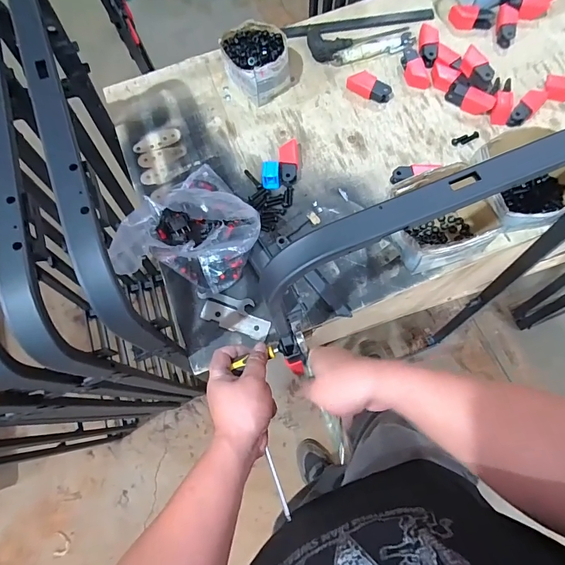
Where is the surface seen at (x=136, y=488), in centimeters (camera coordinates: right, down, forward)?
(-49.1, 69.1, 126.0)

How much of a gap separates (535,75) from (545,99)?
7.3cm

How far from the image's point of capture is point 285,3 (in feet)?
7.051

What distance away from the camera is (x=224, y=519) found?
354 mm

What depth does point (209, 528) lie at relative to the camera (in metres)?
0.339

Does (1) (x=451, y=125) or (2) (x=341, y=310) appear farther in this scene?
(1) (x=451, y=125)

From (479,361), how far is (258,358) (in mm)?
1130

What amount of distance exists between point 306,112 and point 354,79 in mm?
111

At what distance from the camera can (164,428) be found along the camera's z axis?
1.301 meters

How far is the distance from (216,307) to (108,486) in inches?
39.87

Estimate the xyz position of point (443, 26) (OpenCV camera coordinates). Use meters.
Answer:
(0.355, -0.565, 0.829)

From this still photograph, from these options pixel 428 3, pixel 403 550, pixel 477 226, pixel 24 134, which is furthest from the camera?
pixel 428 3

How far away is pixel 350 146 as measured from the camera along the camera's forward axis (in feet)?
2.395

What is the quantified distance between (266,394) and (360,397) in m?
0.107

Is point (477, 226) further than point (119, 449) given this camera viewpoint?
No

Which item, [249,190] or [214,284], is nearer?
[214,284]

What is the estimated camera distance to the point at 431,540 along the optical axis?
265mm

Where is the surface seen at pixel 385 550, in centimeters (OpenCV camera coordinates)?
(7.7, 20.0, 27.9)

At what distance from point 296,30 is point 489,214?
57.8cm

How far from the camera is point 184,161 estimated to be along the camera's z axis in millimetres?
732

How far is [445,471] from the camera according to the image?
460 mm

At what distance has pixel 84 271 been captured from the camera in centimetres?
33.8

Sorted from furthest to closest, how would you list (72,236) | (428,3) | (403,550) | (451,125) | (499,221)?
(428,3)
(451,125)
(499,221)
(72,236)
(403,550)
